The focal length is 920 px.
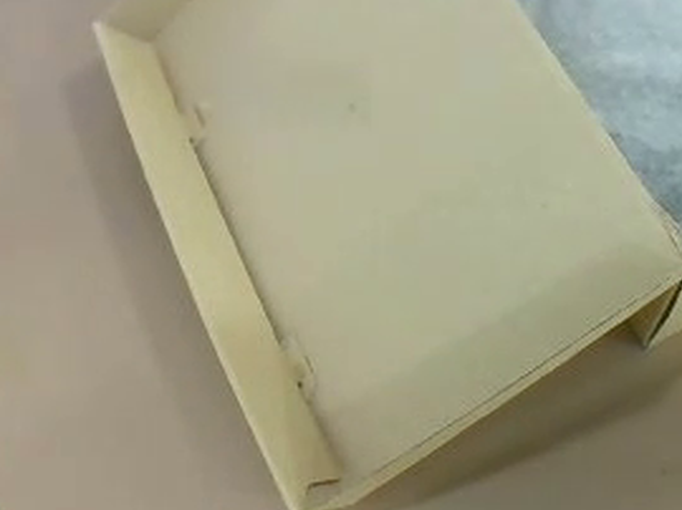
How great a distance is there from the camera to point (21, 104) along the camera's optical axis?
842 millimetres

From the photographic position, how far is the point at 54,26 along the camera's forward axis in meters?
0.873

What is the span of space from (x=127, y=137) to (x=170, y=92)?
127 millimetres

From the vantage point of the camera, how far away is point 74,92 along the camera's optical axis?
826 millimetres

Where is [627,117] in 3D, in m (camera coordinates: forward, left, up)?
(0.522, -0.168, 0.083)

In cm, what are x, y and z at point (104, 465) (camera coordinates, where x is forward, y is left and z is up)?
(65.7, 17.8, -15.3)

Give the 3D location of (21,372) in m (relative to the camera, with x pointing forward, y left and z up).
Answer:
(0.713, 0.260, -0.092)

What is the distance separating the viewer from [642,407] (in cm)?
55.6

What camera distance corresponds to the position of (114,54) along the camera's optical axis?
2.150ft

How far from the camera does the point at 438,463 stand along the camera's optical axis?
58.3cm

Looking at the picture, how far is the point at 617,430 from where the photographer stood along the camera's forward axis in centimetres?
55.6

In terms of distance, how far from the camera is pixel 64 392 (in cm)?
69.4

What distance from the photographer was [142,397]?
0.671 meters
